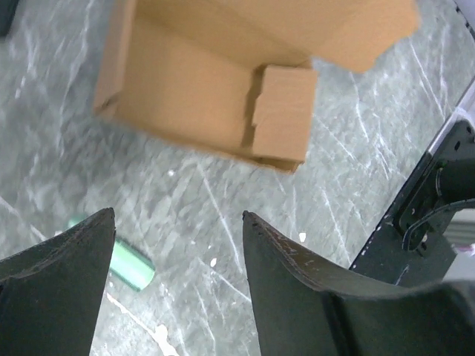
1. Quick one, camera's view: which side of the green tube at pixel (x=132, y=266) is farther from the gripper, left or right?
Left.
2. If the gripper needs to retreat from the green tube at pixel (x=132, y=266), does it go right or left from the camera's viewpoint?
Right.
